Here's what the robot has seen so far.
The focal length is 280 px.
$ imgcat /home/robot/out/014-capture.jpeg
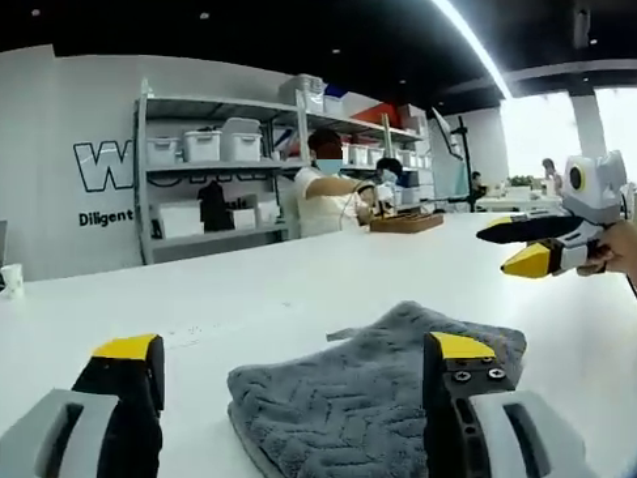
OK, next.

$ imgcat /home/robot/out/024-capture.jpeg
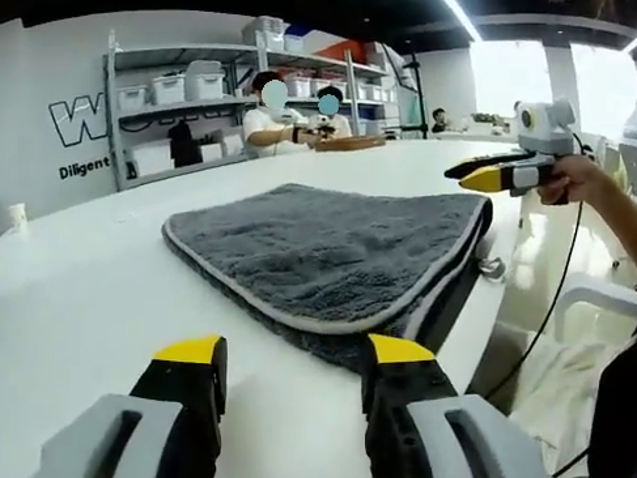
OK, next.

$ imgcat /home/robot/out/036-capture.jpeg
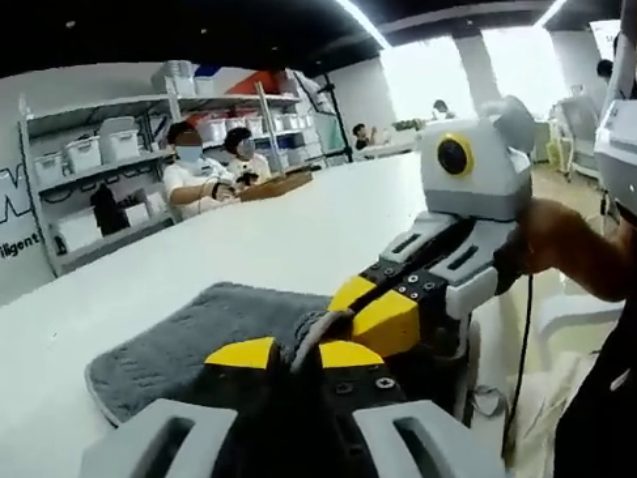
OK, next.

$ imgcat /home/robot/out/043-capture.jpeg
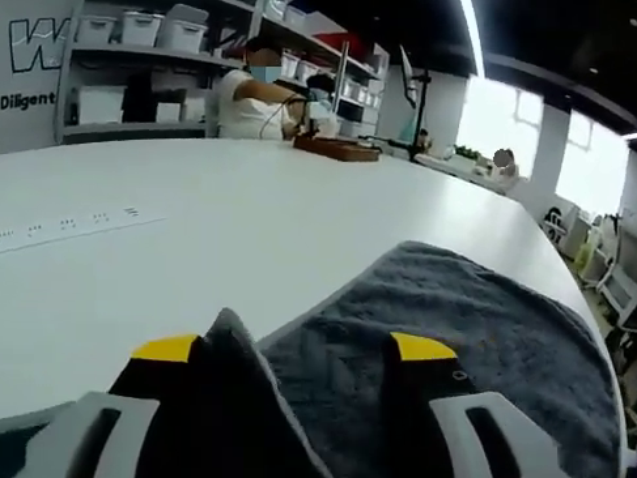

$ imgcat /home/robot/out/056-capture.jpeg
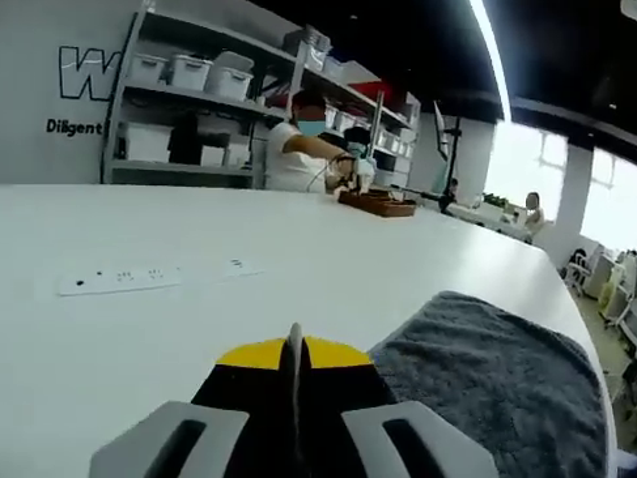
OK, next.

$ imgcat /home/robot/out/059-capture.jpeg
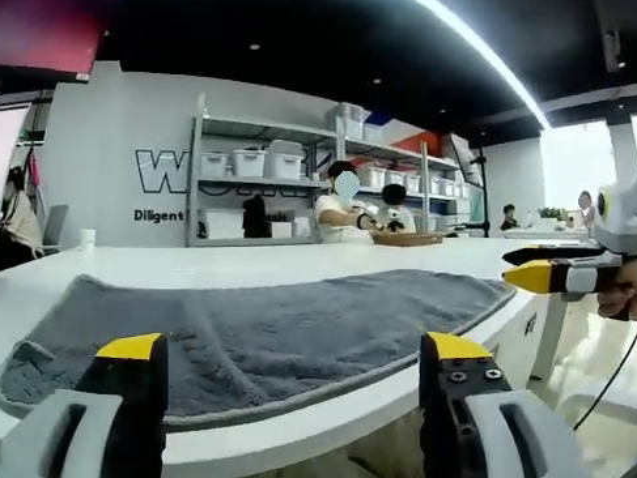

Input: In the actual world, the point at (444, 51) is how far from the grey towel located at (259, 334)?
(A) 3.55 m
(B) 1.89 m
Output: A
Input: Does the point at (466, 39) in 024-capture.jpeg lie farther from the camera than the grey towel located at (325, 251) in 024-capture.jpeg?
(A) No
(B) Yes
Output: B
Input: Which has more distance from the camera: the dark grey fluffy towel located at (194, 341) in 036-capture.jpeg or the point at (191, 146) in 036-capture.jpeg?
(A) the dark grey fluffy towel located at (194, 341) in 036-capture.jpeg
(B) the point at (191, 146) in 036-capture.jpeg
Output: B
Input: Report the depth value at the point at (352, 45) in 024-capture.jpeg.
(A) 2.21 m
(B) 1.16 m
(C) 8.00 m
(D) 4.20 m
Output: D
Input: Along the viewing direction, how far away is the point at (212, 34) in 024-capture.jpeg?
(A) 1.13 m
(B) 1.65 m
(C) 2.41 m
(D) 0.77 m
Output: C
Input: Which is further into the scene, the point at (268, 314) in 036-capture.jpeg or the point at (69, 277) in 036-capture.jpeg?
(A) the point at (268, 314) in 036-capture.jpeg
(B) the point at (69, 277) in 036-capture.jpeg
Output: B
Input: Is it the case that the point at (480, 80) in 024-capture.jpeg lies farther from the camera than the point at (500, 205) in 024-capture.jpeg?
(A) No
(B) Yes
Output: B
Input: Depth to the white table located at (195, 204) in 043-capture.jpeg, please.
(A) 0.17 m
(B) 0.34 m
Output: B
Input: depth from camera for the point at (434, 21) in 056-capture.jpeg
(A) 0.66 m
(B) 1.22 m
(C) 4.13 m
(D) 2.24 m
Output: D
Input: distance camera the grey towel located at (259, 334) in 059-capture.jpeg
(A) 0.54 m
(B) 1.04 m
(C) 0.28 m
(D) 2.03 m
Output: C
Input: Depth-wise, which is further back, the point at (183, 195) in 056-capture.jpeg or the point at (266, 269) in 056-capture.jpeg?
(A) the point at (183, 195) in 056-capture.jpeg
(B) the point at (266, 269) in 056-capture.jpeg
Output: A
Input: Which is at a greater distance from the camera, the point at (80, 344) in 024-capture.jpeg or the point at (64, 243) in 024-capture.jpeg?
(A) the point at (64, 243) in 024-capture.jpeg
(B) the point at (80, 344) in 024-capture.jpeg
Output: A
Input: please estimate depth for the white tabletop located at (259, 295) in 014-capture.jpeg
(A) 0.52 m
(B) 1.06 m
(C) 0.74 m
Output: A
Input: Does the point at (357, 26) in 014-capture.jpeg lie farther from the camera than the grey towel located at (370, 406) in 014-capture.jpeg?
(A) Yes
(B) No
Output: A
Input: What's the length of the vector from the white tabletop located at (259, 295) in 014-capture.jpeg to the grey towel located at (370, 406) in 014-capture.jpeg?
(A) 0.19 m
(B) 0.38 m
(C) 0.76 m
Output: B
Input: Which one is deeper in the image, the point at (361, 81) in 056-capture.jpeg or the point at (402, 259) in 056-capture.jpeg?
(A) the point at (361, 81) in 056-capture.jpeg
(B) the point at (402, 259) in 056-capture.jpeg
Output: A
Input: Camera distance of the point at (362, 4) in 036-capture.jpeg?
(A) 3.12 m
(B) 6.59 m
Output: A
